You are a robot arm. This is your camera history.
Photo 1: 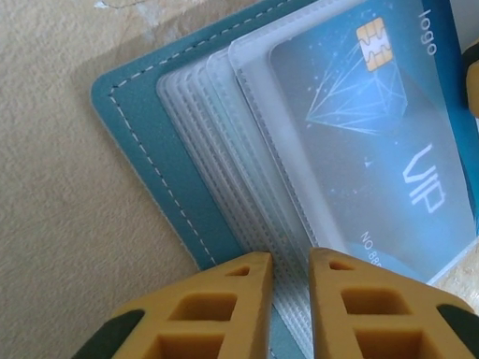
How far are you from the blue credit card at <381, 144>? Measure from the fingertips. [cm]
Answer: 4.0
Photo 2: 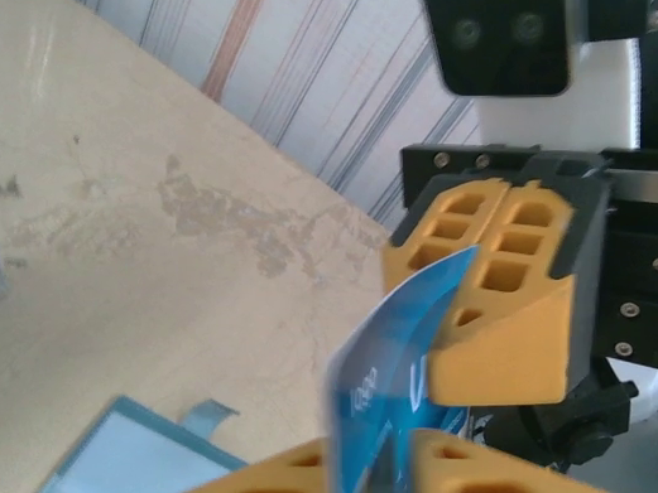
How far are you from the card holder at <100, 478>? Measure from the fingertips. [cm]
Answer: 25.4
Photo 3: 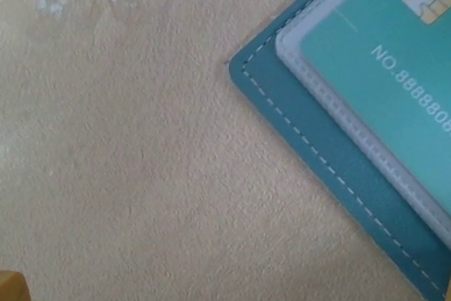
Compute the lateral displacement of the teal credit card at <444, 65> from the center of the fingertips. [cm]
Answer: right: 4.4
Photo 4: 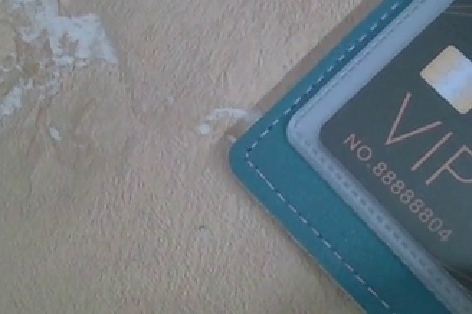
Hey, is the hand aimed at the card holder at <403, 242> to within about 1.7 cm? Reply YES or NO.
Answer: NO.
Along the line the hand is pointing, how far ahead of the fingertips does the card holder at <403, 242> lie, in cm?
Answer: 1.3
